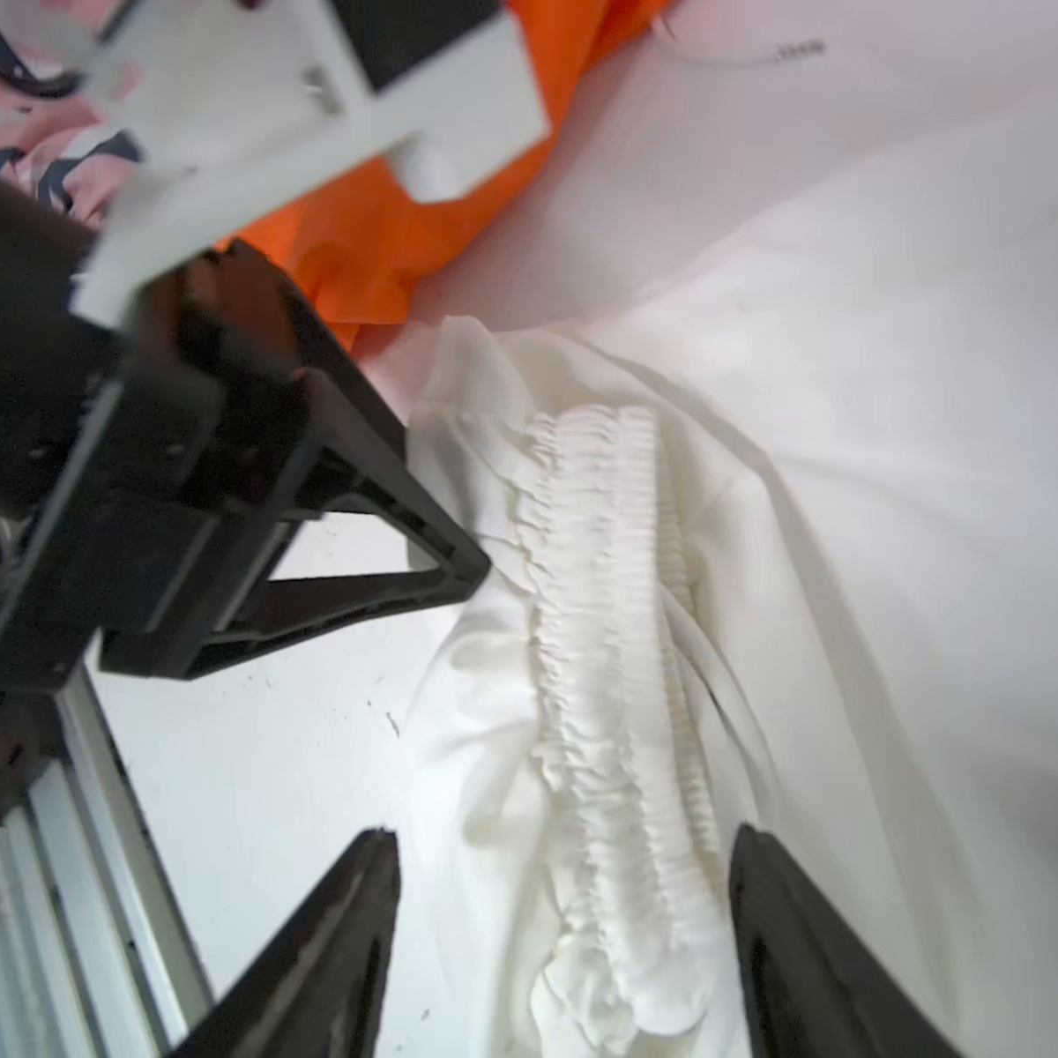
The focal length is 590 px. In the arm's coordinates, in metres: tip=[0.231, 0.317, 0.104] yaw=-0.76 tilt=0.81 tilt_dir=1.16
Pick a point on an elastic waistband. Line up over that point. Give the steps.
Elastic waistband: at (609, 641)
Going straight down, the gripper lands at: (633, 812)
Error right in the picture ≈ -0.003 m
Error up in the picture ≈ 0.039 m
Picture right, in the arm's axes = (cos(yaw), sin(yaw)) = (cos(-0.76), sin(-0.76)) = (0.725, -0.689)
Picture up, in the arm's axes = (-sin(yaw), cos(yaw)) = (0.689, 0.725)
Move = error right × picture right + error up × picture up = -0.003 × (0.725, -0.689) + 0.039 × (0.689, 0.725) = (0.025, 0.030) m
Goal = tip + move = (0.231, 0.317) + (0.025, 0.030) = (0.256, 0.347) m
Length of the move = √(0.025² + 0.030²) = 0.039 m
Lined up before moving (within 0.02 m)? 0.039 ≥ 0.02, so no
